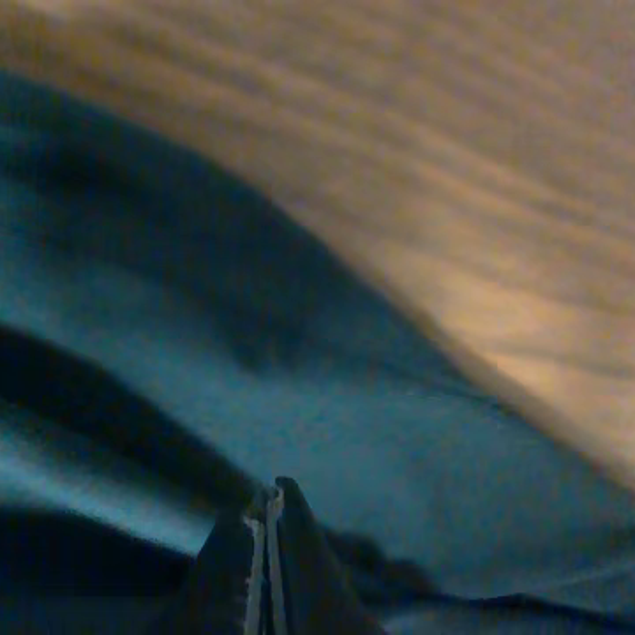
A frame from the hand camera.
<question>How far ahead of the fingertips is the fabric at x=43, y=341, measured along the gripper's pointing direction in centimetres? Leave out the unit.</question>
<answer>3.4</answer>
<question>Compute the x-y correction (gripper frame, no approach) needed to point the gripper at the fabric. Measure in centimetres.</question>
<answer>left 4.7 / up 1.6</answer>
